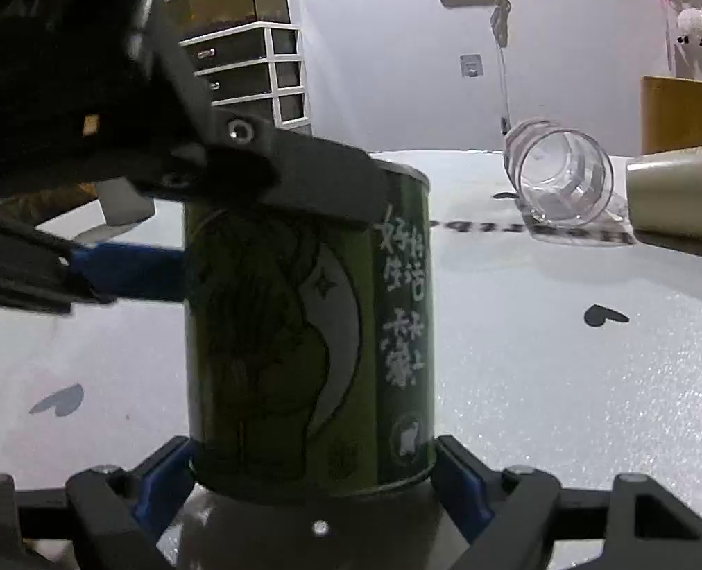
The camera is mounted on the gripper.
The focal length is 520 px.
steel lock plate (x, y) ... No steel lock plate in this image.
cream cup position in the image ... (694, 194)
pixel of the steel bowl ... Not found.
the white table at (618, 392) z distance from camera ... 18.4 centimeters.
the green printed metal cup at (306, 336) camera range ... 11.3 centimeters.
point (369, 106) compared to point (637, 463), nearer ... Point (637, 463).
